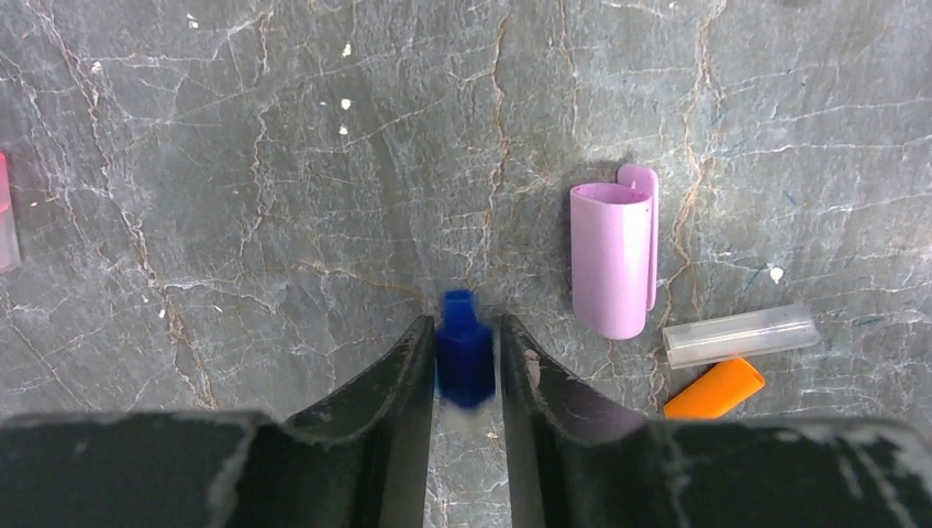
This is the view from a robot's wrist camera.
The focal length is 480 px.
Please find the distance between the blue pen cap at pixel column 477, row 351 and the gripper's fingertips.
0.6 inches
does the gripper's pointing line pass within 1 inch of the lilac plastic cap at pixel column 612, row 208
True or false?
false
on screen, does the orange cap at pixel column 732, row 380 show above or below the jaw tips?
below
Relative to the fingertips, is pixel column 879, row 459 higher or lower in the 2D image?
lower
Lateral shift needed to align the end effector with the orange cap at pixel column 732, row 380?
right: 3.2 inches
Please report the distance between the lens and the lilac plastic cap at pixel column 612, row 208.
4.5 inches
